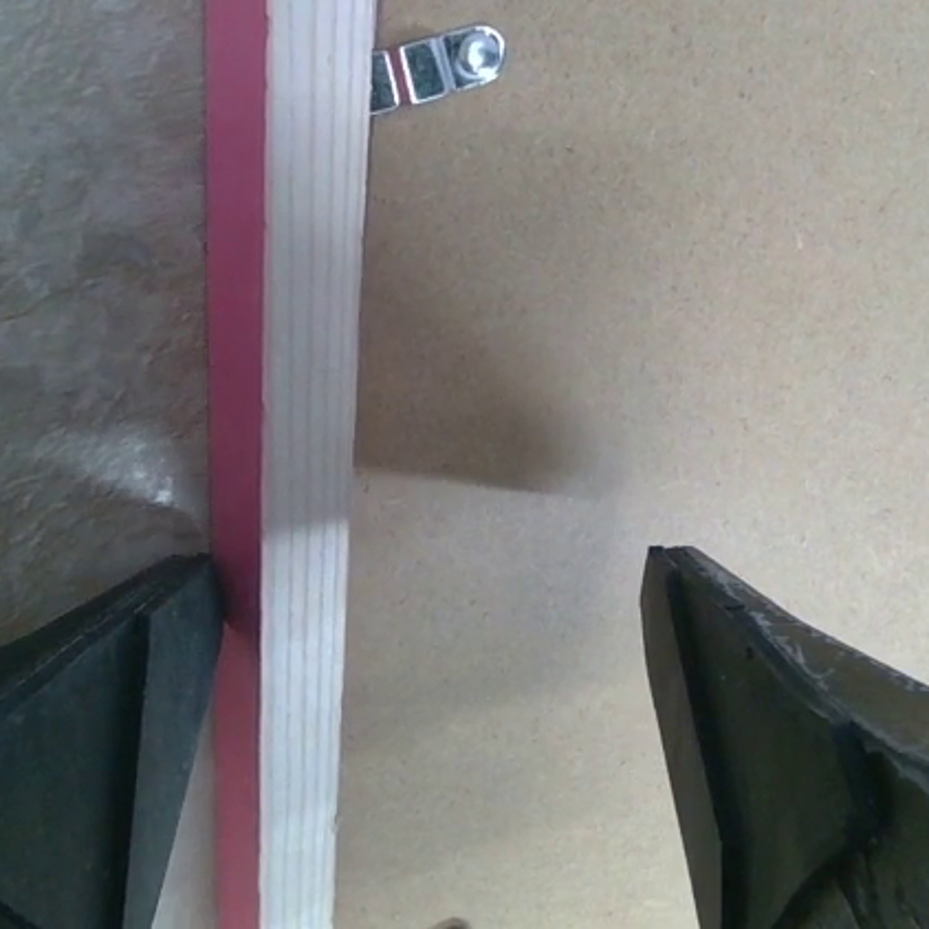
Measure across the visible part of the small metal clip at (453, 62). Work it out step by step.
Real span: about 1.9 cm
Edge pixels: (373, 84), (503, 49)
Span in pixels = sqrt((503 - 373)^2 + (84 - 49)^2) = 135 px
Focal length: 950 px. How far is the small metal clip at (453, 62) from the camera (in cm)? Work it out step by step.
Depth = focal length * real span / span in pixels = 950 * 1.9 / 135 = 13.4 cm
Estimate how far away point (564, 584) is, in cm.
16.9
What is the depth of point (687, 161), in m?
0.147
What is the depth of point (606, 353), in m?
0.154
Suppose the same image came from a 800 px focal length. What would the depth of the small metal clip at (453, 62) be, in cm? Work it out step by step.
Depth = focal length * real span / span in pixels = 800 * 1.9 / 135 = 11.3 cm
